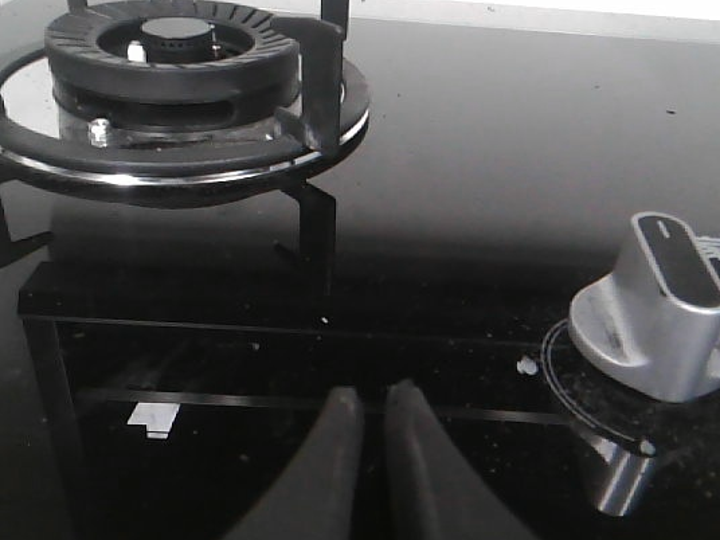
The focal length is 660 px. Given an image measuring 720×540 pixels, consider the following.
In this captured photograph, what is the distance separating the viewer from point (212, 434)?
6.55 inches

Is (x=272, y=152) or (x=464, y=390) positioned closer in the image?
(x=464, y=390)

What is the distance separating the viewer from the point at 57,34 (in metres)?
0.30

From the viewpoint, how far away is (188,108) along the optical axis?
279 mm

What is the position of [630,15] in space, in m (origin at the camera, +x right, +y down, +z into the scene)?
(0.222, -0.209, 0.536)

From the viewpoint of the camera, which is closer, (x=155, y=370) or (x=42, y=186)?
(x=155, y=370)

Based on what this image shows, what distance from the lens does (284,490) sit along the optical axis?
78mm

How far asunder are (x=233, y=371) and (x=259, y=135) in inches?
5.14

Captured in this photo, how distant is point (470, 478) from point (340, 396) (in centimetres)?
2.8

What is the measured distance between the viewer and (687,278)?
159mm

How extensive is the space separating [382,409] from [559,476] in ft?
0.15

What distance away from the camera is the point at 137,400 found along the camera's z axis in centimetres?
17.5

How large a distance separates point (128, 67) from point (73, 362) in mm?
137

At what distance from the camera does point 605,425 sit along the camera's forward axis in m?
0.17

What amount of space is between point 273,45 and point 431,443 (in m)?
0.26

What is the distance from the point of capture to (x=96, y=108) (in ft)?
0.93

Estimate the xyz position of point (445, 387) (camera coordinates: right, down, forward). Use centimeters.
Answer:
(2.3, 3.2, 17.9)

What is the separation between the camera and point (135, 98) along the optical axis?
0.27m

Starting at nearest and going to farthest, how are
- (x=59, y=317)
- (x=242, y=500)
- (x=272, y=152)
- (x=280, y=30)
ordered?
(x=242, y=500), (x=59, y=317), (x=280, y=30), (x=272, y=152)

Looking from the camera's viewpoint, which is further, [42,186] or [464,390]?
[42,186]

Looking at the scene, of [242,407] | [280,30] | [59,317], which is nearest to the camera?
[242,407]

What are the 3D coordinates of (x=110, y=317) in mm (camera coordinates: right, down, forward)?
(-75, 14, 202)

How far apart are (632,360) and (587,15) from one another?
445mm
